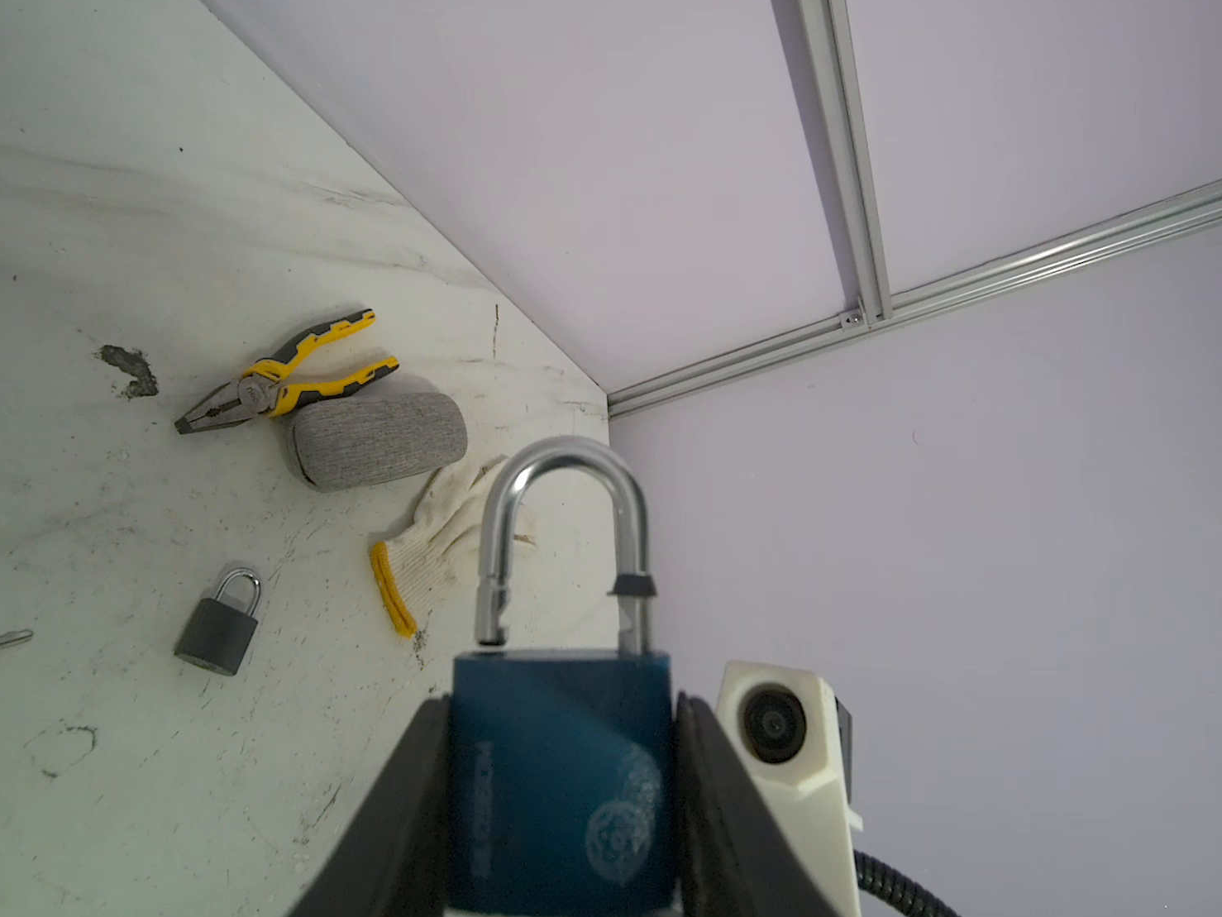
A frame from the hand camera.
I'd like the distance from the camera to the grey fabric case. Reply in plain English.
The estimated depth of the grey fabric case from the camera is 38 cm.

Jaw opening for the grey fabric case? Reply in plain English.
The grey fabric case is roughly 6 cm across.

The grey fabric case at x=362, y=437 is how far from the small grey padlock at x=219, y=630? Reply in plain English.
The estimated distance from the grey fabric case at x=362, y=437 to the small grey padlock at x=219, y=630 is 13 cm.

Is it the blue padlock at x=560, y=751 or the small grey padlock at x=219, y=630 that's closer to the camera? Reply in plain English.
When the blue padlock at x=560, y=751 and the small grey padlock at x=219, y=630 are compared by distance to the camera, the closer is the blue padlock.

